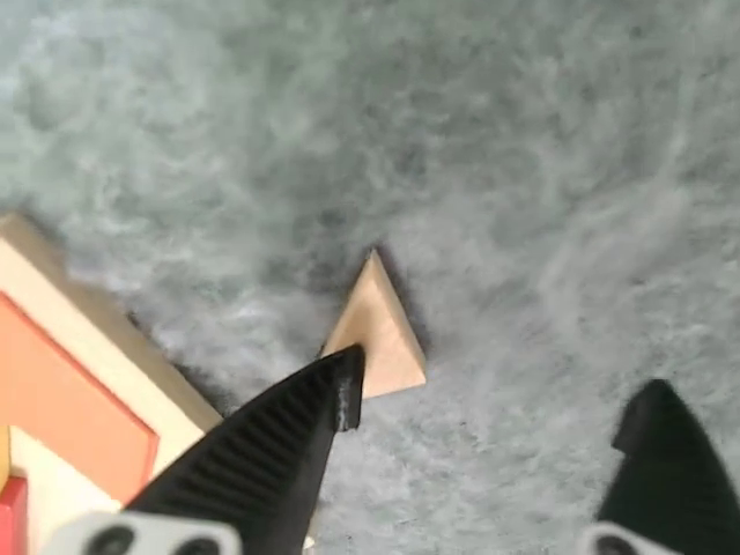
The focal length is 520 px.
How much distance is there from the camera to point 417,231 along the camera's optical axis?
0.101m

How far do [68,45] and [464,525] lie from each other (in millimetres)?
161

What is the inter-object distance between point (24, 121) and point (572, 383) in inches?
4.92

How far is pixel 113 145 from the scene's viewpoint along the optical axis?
88 millimetres

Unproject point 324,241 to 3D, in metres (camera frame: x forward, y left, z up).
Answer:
(0.101, 0.011, 0.007)

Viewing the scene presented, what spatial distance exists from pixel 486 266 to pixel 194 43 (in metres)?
0.066

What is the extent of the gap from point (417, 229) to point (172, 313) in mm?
54

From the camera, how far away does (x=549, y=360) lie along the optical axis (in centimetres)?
12.4

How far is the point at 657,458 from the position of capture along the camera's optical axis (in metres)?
0.090

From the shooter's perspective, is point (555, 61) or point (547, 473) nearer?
point (555, 61)

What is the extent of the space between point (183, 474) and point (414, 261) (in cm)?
5.6

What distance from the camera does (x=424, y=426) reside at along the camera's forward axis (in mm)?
136

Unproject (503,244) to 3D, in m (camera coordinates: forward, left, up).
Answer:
(0.104, -0.024, 0.007)

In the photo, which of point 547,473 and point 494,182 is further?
point 547,473

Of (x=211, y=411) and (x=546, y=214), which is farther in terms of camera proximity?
(x=211, y=411)

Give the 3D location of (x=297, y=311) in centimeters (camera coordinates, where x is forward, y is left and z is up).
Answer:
(11.1, 1.8, -0.7)

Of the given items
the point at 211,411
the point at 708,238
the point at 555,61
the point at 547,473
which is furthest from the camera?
the point at 547,473

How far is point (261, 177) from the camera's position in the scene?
0.092m

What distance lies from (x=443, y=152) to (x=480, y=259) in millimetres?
25

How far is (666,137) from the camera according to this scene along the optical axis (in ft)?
0.301

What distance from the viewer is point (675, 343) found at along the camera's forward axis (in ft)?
0.404

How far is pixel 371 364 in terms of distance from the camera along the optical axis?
114 millimetres

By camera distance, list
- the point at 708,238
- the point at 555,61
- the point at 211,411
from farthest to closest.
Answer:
the point at 211,411 → the point at 708,238 → the point at 555,61
